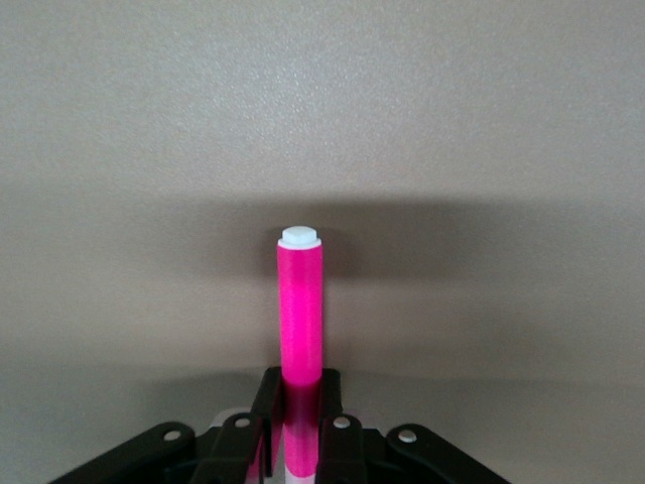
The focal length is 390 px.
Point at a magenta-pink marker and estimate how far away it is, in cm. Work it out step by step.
Pixel: (300, 313)
Opposite edges: (281, 354), (323, 354)
Span in the image = 323 - 281 = 42 px
Real span: about 1.5 cm
Distance from the camera = focal length * real span / span in the image = 390 * 1.5 / 42 = 13.9 cm
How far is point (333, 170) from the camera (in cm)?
12.9
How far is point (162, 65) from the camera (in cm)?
12.1
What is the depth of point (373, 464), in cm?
10.7
